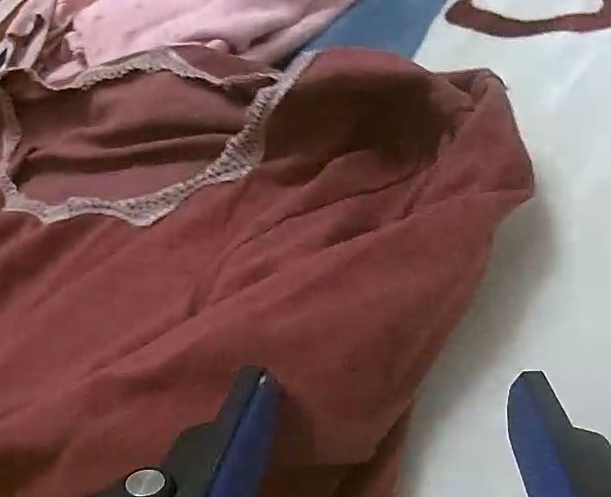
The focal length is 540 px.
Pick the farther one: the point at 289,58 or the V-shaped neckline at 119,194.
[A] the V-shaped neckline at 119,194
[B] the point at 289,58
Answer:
B
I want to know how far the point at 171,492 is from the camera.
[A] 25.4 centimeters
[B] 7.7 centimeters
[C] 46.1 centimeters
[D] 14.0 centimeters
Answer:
B
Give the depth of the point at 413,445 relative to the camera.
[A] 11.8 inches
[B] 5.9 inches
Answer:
B
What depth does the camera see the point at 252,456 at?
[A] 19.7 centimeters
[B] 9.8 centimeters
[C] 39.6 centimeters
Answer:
B
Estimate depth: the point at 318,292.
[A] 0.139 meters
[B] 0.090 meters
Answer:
A
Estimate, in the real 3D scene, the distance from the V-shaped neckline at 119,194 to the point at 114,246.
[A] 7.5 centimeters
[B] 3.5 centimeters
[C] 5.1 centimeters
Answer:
B
